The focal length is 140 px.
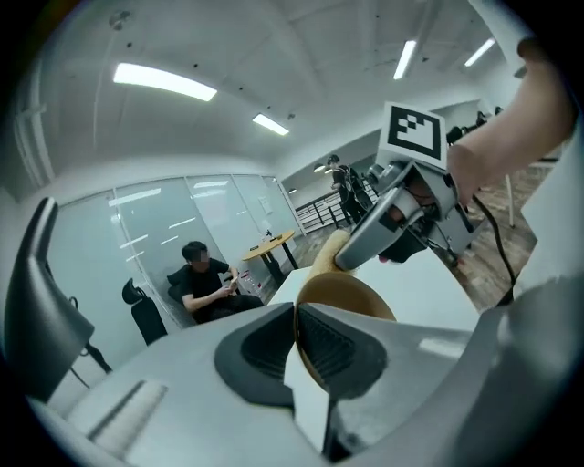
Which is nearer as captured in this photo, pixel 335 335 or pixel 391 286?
pixel 335 335

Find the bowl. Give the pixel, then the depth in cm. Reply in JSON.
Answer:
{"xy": [352, 305], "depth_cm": 13.9}

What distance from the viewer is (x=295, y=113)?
8.756 ft

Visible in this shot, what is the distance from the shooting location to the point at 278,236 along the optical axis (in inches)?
81.44

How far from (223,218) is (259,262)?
3.350ft

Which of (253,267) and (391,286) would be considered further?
(253,267)

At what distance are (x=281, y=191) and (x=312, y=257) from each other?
2.472 meters

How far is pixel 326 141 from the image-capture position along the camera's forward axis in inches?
133.75

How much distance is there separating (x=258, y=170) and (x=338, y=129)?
2470 mm

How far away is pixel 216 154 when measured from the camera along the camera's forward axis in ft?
7.987

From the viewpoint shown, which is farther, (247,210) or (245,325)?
(247,210)

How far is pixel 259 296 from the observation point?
6.763 feet

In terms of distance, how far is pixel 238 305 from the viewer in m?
1.104

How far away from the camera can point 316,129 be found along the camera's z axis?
10.569 ft

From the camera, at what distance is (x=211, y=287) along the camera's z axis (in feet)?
3.600

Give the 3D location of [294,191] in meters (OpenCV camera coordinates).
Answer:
(0.058, -1.524, 4.726)

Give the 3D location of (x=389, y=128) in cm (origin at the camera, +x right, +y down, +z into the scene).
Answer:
(9.5, -10.6, 9.9)

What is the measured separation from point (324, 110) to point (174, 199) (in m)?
3.784
